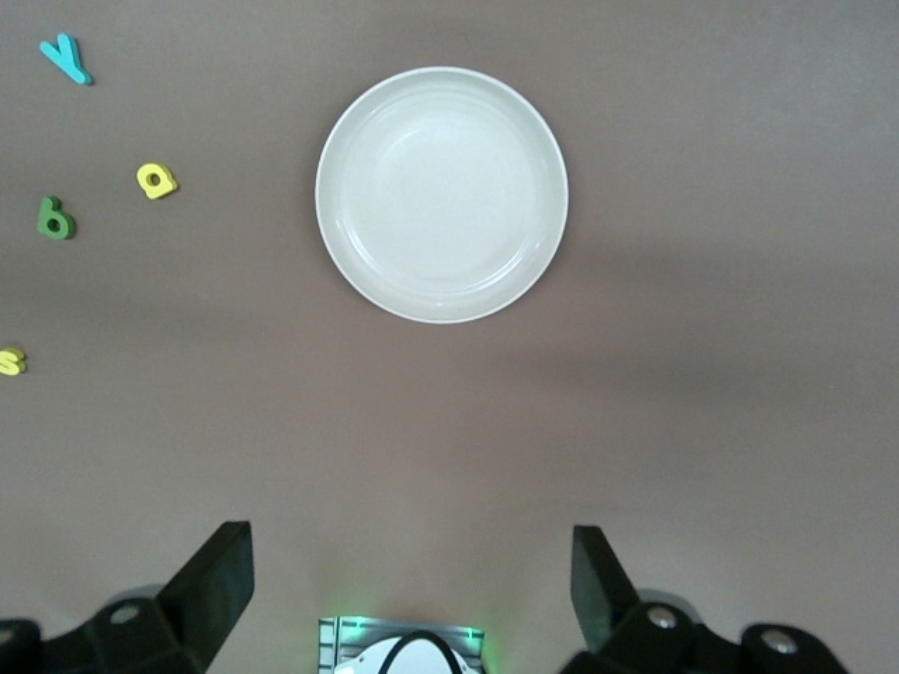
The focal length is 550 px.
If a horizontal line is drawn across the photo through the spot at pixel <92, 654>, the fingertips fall above it.
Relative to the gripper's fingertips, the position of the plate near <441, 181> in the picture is higher.
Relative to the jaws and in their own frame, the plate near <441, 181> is 0.4 cm right, 15.4 cm up and 29.5 cm forward.
